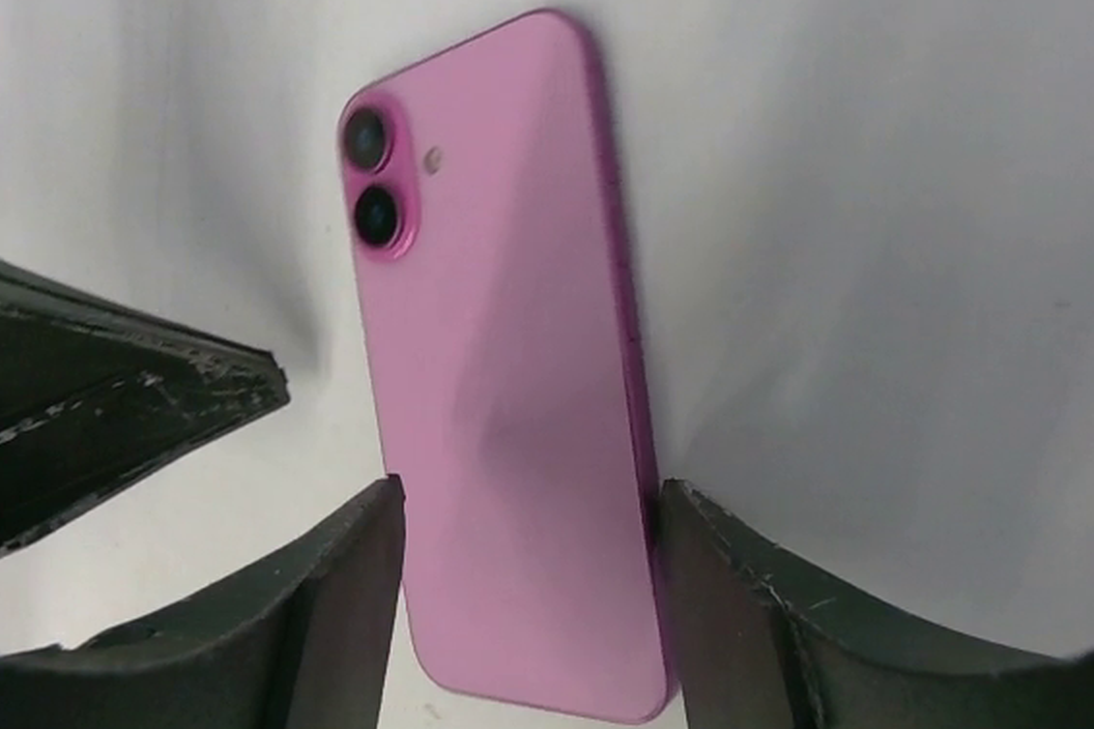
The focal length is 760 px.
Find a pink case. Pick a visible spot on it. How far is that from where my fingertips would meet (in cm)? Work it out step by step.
Where the fingertips would meet: at (532, 493), depth ≈ 14.9 cm
Pink case: at (497, 304), depth ≈ 16.5 cm
Forward = object depth - fingertip depth = 16.5 - 14.9 = 1.6 cm
Right of the fingertips ≈ -0.8 cm
Down from the fingertips ≈ -3.9 cm
Total distance = √(forward² + right² + down²) = √(1.6² + (-0.8)² + (-3.9)²) = 4.3 cm
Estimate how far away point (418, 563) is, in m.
0.191
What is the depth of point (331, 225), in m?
0.199
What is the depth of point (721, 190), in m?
0.139
